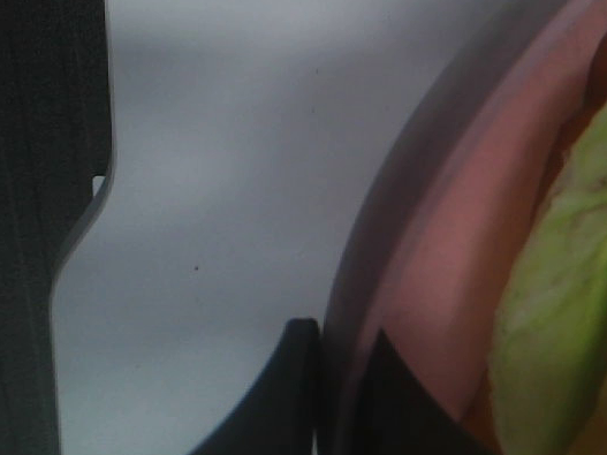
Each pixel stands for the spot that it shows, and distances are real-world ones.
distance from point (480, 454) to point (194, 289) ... 176 mm
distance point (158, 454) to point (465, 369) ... 187 mm
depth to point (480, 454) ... 71 mm
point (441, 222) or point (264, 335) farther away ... point (264, 335)
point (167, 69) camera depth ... 192 mm
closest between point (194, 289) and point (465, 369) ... point (465, 369)
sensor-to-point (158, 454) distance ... 266 mm
